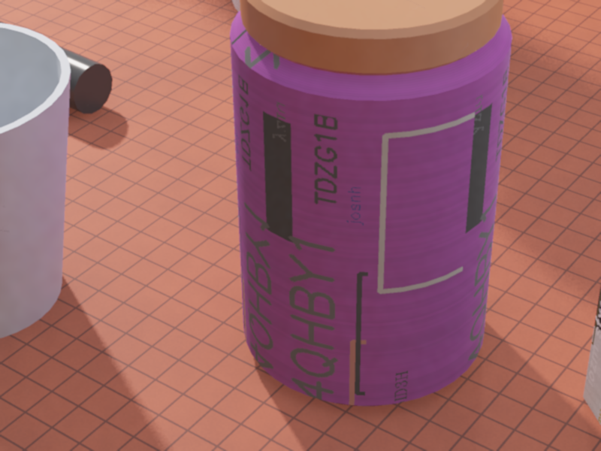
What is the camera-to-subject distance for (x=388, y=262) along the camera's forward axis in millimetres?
410

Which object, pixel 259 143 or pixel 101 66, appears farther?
pixel 101 66

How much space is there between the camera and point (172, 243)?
533mm

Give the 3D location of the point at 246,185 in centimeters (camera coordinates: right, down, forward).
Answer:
(-1.7, -1.3, 42.3)

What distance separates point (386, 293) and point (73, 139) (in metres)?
0.23

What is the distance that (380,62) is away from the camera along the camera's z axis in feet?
1.22

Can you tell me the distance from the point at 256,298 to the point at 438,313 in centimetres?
6.3

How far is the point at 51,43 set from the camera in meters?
0.48

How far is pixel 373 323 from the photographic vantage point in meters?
0.42

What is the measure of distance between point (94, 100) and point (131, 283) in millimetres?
134

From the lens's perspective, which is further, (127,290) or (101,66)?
(101,66)

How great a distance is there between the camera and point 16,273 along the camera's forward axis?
470mm

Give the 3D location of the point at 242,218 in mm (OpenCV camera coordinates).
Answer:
(-20, -2, 438)

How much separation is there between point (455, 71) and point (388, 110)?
0.02 meters

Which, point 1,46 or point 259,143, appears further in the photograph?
point 1,46

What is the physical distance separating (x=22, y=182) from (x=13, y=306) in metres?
0.06

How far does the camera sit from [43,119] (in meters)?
0.44

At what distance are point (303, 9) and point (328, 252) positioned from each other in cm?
7.8

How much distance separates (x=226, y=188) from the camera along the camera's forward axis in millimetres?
566

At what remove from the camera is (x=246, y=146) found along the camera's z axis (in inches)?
16.30

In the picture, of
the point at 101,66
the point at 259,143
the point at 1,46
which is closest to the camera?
the point at 259,143

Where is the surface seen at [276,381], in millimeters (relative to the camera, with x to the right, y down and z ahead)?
(-8, 56, 465)

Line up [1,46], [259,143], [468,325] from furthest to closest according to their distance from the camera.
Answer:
[1,46] > [468,325] > [259,143]
